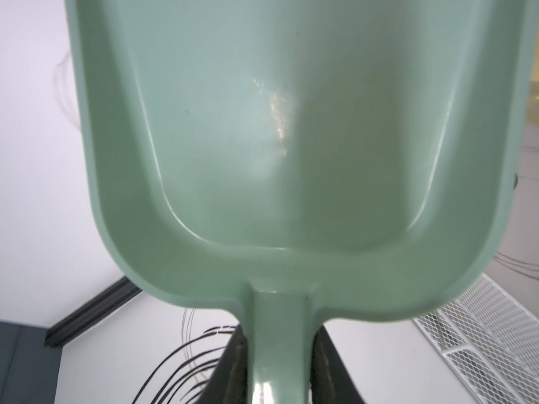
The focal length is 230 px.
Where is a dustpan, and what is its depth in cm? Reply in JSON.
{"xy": [300, 130], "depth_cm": 9.2}
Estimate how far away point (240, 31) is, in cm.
8.5
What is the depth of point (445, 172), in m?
0.086
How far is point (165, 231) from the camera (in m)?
0.101
